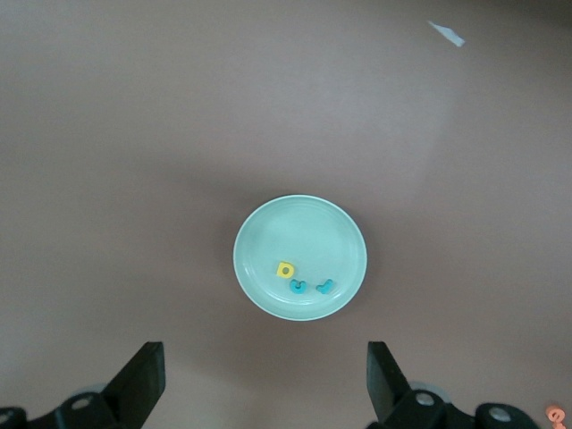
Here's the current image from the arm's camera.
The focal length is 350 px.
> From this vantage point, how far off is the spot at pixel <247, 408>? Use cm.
Somewhere near 61.0 centimetres.
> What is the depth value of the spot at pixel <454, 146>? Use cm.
Looks like 48.9 centimetres.
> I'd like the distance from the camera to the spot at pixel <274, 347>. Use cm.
Maybe 57.8 centimetres.
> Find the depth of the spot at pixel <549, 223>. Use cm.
About 50.7 centimetres from the camera.
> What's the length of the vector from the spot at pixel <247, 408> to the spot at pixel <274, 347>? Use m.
~0.136 metres
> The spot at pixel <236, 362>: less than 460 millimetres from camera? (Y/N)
N.
